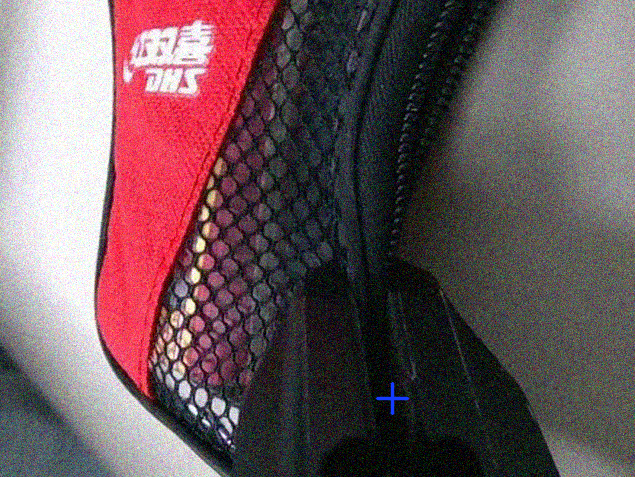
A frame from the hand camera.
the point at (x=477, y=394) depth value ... 6.7 cm
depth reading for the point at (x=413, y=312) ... 7.7 cm
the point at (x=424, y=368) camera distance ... 6.9 cm
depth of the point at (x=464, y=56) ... 9.6 cm
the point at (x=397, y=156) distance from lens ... 8.8 cm
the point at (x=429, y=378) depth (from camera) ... 6.8 cm
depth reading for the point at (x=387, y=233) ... 8.6 cm
